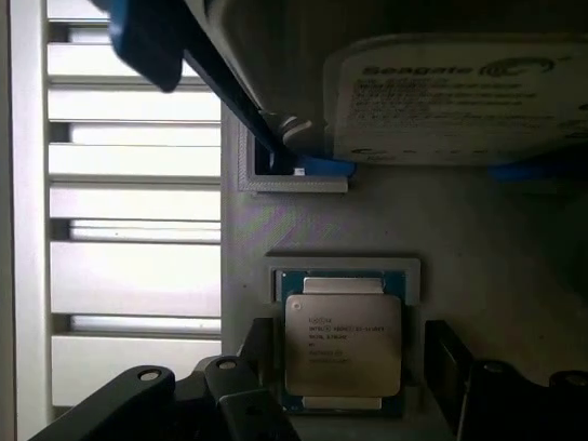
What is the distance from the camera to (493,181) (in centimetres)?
15.8

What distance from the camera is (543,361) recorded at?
16.0 centimetres

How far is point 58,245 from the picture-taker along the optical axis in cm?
18.1

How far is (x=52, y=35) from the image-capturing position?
176 millimetres

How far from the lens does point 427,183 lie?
6.28 inches

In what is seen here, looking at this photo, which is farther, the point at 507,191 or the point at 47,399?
the point at 47,399

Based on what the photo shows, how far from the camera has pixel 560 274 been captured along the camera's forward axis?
0.517 ft

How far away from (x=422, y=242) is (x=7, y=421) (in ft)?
0.622

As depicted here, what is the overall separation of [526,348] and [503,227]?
0.158 ft

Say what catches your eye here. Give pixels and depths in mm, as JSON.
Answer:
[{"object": "pale grey fixture", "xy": [345, 264], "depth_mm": 156}, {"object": "cpu", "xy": [344, 343], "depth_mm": 153}]

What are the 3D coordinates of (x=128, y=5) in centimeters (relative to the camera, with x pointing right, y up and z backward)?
(-1.3, 1.7, -3.5)

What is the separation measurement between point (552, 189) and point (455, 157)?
0.056 m

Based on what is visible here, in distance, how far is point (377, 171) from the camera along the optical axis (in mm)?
161

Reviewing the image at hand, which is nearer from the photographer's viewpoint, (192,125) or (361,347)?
(361,347)

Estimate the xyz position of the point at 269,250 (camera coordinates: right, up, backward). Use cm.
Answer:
(-0.9, -1.1, -16.6)

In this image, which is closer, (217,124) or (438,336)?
(438,336)

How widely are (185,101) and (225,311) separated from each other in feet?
0.281

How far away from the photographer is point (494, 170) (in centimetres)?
15.5
